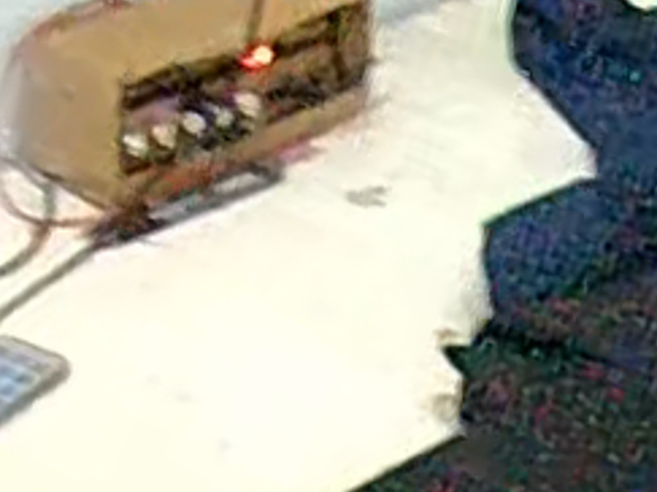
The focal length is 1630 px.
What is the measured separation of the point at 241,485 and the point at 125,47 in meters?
0.282

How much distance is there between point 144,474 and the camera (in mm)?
633

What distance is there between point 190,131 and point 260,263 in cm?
10.3

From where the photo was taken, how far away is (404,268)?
749 millimetres

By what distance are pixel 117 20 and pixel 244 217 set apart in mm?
127

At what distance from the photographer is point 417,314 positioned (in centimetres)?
71.6

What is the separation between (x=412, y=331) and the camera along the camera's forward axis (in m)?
0.706

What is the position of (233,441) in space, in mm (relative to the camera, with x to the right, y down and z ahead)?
(-38, 78, 649)

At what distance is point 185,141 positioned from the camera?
2.664 feet

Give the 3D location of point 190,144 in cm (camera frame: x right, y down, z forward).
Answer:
(-6.9, -5.1, 81.5)

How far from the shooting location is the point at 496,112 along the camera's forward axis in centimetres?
91.0

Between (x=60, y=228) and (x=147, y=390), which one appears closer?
(x=147, y=390)

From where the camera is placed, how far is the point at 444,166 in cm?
85.7

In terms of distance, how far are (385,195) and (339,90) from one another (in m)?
0.083

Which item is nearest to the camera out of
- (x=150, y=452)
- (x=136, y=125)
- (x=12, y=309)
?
(x=150, y=452)

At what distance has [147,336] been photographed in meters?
0.697

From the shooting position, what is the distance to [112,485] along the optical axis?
0.627 meters

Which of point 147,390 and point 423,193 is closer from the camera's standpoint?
point 147,390

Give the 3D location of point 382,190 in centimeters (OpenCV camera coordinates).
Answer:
(2.7, -2.8, 82.7)

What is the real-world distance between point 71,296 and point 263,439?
0.421 ft

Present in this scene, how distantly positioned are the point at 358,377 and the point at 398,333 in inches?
1.40

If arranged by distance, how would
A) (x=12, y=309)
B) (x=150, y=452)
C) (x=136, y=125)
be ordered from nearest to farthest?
(x=150, y=452), (x=12, y=309), (x=136, y=125)

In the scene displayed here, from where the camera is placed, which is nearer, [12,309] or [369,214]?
[12,309]
